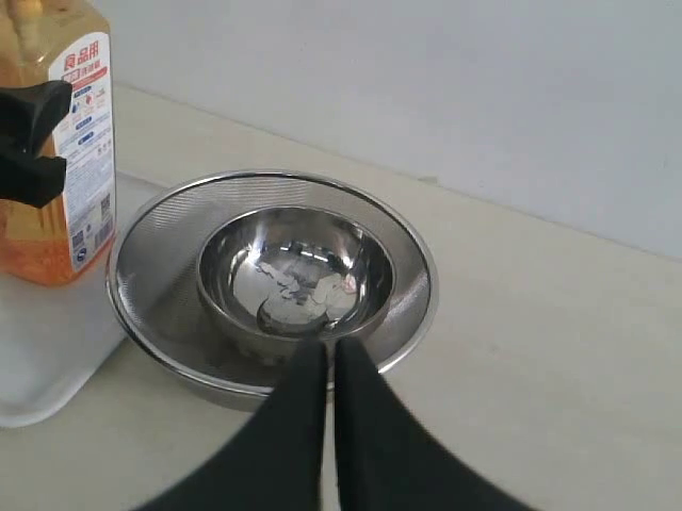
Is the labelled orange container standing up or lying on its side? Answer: Standing upright
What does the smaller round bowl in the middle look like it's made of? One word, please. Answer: Metal
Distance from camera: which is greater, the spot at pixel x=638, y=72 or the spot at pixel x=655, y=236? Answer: spot at pixel x=655, y=236
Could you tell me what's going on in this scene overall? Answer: A shiny bowl sits inside a wider mesh strainer on a pale tabletop, with a plain light backdrop behind. To the left, an orange container with a printed label stands by a white tray. Dark gripper parts show at the bottom and left edges.
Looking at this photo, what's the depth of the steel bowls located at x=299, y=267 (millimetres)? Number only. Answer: 425
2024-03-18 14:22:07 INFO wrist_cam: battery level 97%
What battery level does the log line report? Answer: 97%
